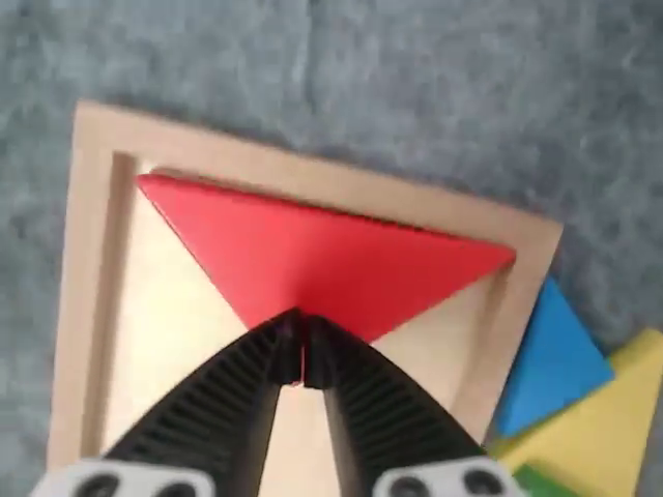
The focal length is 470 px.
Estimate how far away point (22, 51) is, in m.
0.112
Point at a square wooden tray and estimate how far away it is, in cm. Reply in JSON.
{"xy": [312, 179], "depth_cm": 11.0}
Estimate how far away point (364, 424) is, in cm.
8.7
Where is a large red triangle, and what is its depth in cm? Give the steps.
Location: (322, 254)
Endpoints: (306, 312), (328, 208)
Size in pixels = √((328 - 306)² + (312 - 208)²) = 106 px
Real size ≈ 2.7 cm
Distance from the camera = focal length × real size / size in pixels = 470 × 2.7 / 106 = 12.0 cm
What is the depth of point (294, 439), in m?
0.138
